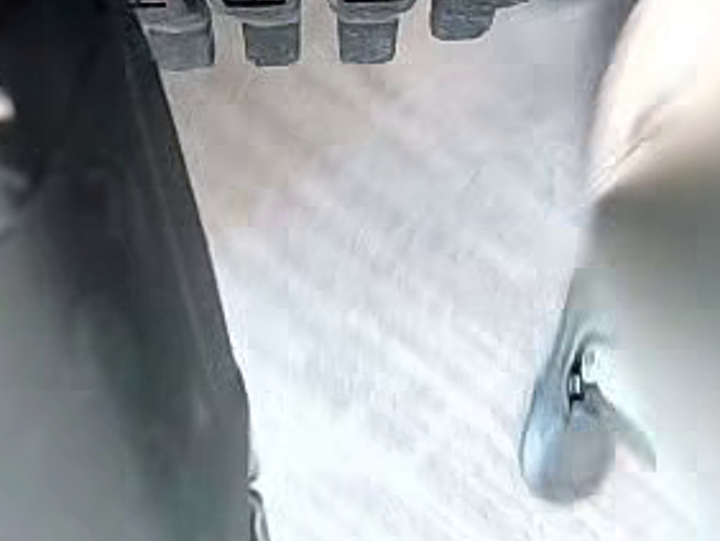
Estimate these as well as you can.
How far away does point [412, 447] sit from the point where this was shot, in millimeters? Depth: 628 mm.
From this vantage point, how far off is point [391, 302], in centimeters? Maybe 60.0 cm.
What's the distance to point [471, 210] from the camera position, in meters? The camera is 0.578 m from point [471, 210].
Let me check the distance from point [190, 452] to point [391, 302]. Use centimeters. roughly 53.4 cm
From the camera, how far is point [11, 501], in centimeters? Maybe 5.6 cm.
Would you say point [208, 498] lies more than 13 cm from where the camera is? No
